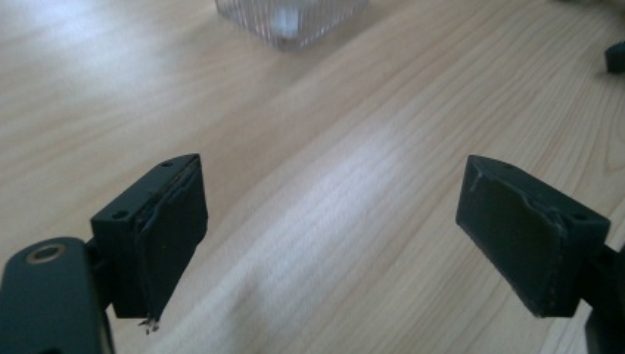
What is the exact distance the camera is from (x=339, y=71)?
0.22m

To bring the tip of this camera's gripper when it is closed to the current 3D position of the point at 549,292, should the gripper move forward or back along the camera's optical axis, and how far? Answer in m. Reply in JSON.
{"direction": "back", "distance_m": 0.041}

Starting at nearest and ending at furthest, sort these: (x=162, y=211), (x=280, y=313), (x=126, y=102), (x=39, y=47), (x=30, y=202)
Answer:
(x=162, y=211) < (x=280, y=313) < (x=30, y=202) < (x=126, y=102) < (x=39, y=47)

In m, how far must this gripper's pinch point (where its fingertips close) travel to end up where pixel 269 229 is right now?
0.06

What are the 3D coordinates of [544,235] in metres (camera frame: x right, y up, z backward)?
(0.051, -0.013, -0.070)

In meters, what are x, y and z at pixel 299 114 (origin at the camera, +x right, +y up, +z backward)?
(-0.008, 0.038, -0.196)

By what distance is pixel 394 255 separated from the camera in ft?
0.50

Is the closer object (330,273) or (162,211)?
(162,211)

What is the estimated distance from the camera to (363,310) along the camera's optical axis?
0.455 ft

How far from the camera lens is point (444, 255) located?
152 millimetres

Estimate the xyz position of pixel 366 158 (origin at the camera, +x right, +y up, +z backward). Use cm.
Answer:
(3.0, 1.1, -18.0)

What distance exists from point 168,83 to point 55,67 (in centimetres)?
7.8

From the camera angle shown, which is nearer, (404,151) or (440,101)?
(404,151)

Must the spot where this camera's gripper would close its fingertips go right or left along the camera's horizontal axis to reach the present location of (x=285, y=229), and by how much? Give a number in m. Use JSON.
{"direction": "left", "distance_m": 0.023}

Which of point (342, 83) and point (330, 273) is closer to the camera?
point (330, 273)

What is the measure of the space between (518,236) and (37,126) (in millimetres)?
239

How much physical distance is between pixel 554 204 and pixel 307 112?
0.477 ft

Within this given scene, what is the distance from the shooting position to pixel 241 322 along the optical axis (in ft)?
0.44

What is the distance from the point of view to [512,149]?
0.19 metres

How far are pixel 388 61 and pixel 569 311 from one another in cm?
19.0

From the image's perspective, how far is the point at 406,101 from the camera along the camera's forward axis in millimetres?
205

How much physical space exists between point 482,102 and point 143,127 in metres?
0.21

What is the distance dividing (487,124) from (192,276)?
0.615 feet

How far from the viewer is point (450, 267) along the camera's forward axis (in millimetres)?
150

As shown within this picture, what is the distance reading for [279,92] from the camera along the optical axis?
0.672ft

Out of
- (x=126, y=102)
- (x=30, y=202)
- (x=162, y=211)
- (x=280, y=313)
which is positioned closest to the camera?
(x=162, y=211)

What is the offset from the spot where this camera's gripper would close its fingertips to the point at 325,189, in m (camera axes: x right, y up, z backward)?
(-0.003, -0.005, -0.058)
